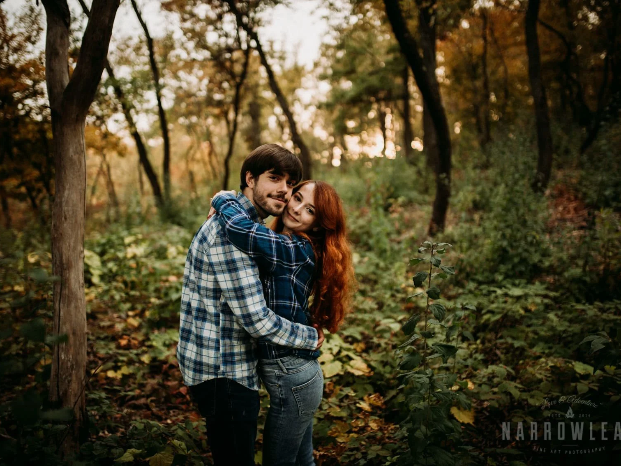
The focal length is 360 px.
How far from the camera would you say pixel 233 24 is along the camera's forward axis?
12.6 metres

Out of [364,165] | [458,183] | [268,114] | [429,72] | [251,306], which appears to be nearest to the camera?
[251,306]

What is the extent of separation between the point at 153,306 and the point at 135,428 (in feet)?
8.38

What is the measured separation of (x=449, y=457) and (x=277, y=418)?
1002mm

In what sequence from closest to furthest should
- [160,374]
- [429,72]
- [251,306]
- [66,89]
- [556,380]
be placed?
[251,306] → [66,89] → [556,380] → [160,374] → [429,72]

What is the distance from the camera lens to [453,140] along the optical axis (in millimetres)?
21073

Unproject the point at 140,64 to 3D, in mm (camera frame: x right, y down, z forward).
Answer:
(-6270, -6204, 13316)

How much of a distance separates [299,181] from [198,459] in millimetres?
2010

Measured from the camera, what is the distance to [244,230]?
180 centimetres

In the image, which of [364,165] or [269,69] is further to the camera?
[364,165]

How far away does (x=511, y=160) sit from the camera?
8933 mm

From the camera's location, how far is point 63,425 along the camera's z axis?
2397mm

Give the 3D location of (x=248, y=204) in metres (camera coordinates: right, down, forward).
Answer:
(-0.36, -0.16, 2.09)

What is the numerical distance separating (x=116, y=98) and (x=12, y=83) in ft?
6.66

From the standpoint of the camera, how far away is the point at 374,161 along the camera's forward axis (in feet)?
35.2

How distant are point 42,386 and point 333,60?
1953 centimetres

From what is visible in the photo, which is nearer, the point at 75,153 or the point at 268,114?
the point at 75,153

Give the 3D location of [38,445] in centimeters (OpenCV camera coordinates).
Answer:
(-141, 110, 186)

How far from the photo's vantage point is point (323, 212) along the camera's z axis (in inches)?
87.8

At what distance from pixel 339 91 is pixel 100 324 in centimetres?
1522

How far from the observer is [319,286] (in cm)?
229

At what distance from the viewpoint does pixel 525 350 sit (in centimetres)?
391

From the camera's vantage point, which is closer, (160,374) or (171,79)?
(160,374)
